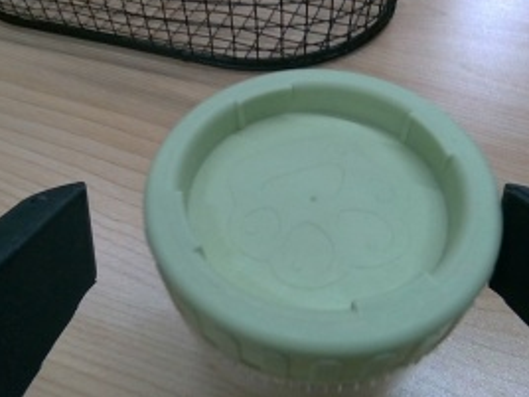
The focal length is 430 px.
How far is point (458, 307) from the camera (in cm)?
7.8
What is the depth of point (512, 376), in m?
0.135
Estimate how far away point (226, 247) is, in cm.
9.9
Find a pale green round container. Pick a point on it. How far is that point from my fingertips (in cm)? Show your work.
Where the fingertips would meet: pixel (285, 200), depth ≈ 11.2 cm
Pale green round container: pixel (324, 224), depth ≈ 10.0 cm
Forward = object depth - fingertip depth = 10.0 - 11.2 = -1.2 cm
Right of the fingertips ≈ 0.8 cm
Down from the fingertips ≈ 0.5 cm
Distance = √(forward² + right² + down²) = √((-1.2)² + 0.8² + 0.5²) = 1.5 cm
